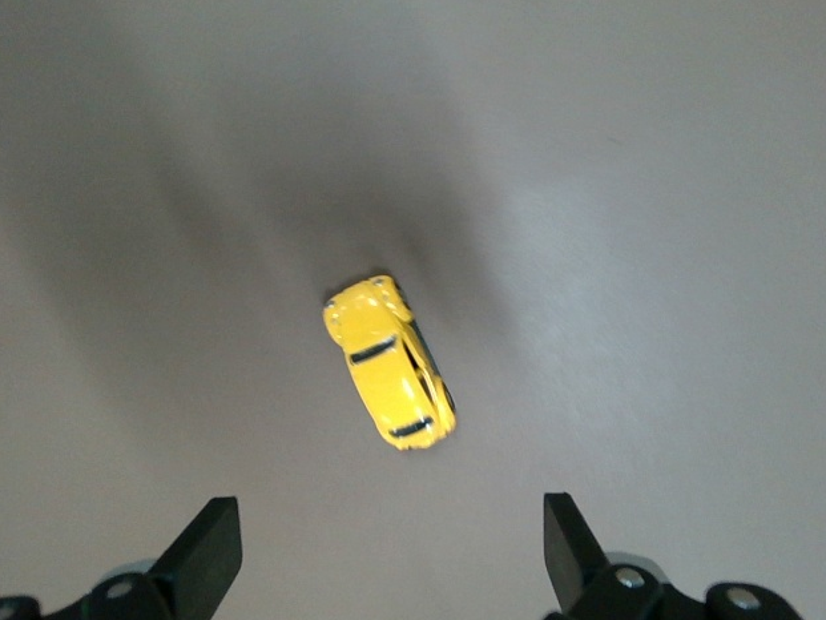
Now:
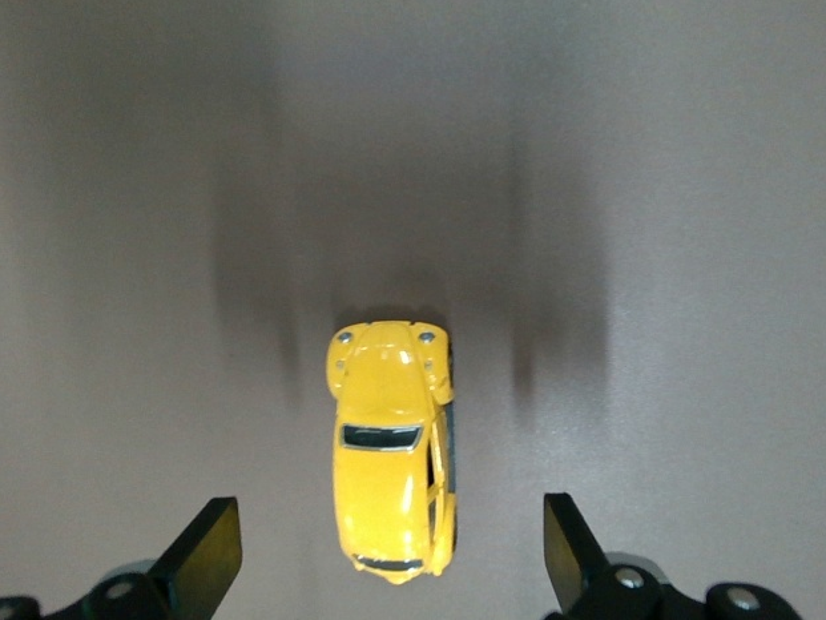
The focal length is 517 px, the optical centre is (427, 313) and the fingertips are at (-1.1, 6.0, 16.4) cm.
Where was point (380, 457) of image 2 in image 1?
[377, 360]
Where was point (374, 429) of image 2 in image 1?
[368, 348]
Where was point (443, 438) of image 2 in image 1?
[416, 342]
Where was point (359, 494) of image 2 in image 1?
[374, 387]
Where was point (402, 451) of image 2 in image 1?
[388, 351]
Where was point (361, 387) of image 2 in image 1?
[351, 328]
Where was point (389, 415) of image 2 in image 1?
[373, 337]
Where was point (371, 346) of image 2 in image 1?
[348, 303]
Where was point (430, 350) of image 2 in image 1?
[383, 289]
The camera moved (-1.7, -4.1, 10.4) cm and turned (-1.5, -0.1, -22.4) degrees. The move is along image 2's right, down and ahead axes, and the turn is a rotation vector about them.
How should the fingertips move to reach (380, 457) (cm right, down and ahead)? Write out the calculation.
In image 1: (377, 360)
Lens distortion: small
Without the rotation = (377, 360) rotated by (1.5, 0.1, 22.4) degrees = (366, 324)
Disparity in y = 324 − 457 = -133 px
Pixels from centre = 324 − 313 = 11 px
Depth = (focal length × move down − pixels from centre × move ahead) ÷ disparity = (517 × (-4.1) − 11 × 10.4) ÷ (-133) = (-2119.7 − 114.4) ÷ (-133) = -2234.1 ÷ (-133) = 16.8 cm
Right of the camera = (x − centre x) × depth ÷ focal length = (380 − 427) × 16.8 ÷ 517 = -1.5 cm
Down from the camera = (y − centre y) × depth ÷ focal length = (457 − 313) × 16.8 ÷ 517 = 4.7 cm
From the fingertips = (right, down, depth) − fingertips = (-1.5, 4.7, 16.8) − (-1.1, 6.0, 16.4) = (-0.4, -1.3, 0.4) cm
Is that point where the fingertips would close? maybe
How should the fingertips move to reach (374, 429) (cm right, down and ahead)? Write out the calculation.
In image 1: (368, 348)
Lens distortion: small
Without the rotation = (368, 348) rotated by (1.5, 0.1, 22.4) degrees = (363, 310)
Disparity in y = 310 − 429 = -119 px
Pixels from centre = 310 − 313 = -3 px
Depth = (focal length × move down − pixels from centre × move ahead) ÷ disparity = (517 × (-4.1) − (-3) × 10.4) ÷ (-119) = (-2119.7 − (-31.2)) ÷ (-119) = -2088.5 ÷ (-119) = 17.6 cm
Right of the camera = (x − centre x) × depth ÷ focal length = (374 − 427) × 17.6 ÷ 517 = -1.8 cm
Down from the camera = (y − centre y) × depth ÷ focal length = (429 − 313) × 17.6 ÷ 517 = 3.9 cm
From the fingertips = (right, down, depth) − fingertips = (-1.8, 3.9, 17.6) − (-1.1, 6.0, 16.4) = (-0.7, -2.1, 1.2) cm
Is that point where the fingertips would close? no
